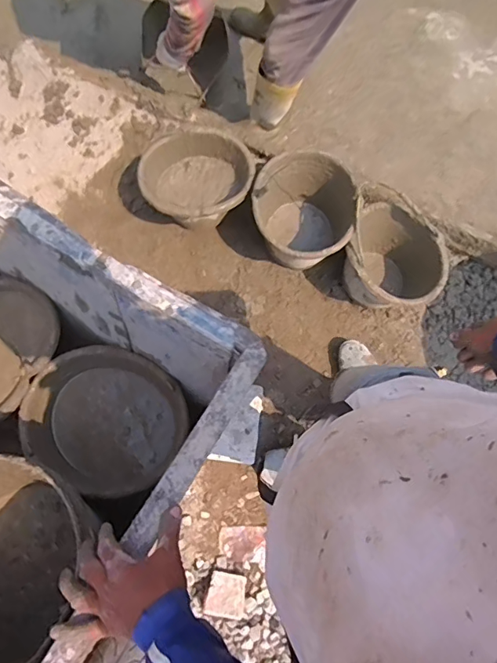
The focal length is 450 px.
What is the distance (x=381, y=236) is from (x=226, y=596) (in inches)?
42.39

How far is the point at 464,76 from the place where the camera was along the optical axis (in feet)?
5.644

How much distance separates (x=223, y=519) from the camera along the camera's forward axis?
1237 mm

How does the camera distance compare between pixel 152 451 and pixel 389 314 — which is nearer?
pixel 152 451

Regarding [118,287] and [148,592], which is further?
[118,287]

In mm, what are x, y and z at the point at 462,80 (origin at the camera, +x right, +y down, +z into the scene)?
(813, -956, 1725)

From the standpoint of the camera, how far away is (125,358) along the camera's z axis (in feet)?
2.987

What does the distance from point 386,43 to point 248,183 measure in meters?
0.967

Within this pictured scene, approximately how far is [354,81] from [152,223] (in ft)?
3.118

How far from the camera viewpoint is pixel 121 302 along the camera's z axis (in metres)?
0.719

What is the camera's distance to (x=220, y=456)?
116.6 cm

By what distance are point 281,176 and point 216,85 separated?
52.5 centimetres

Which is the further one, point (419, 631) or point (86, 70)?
point (86, 70)

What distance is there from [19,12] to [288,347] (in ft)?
4.902

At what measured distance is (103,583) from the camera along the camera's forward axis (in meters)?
0.482

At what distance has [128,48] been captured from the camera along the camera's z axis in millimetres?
1727

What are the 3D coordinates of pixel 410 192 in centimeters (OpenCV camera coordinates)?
(56.6, -48.6, 158.5)

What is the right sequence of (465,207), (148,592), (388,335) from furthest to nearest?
(465,207)
(388,335)
(148,592)

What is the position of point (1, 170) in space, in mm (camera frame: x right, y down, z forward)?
(-775, -505, 1421)

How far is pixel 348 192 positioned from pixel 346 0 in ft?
1.424

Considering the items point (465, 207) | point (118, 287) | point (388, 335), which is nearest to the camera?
point (118, 287)

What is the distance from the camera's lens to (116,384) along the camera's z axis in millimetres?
958

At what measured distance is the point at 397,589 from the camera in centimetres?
23.0
